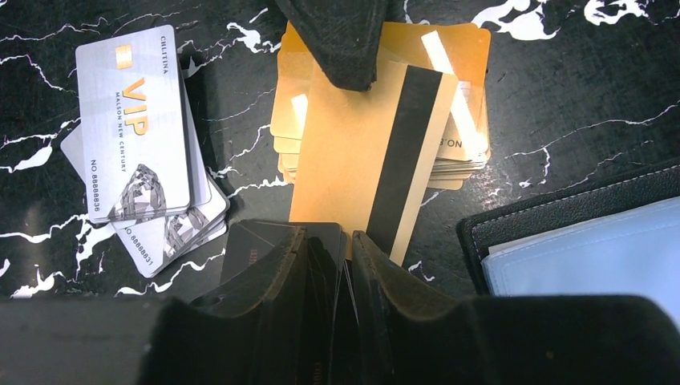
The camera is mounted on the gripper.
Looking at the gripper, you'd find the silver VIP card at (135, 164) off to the left in this shot.
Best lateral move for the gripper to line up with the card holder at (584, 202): right.
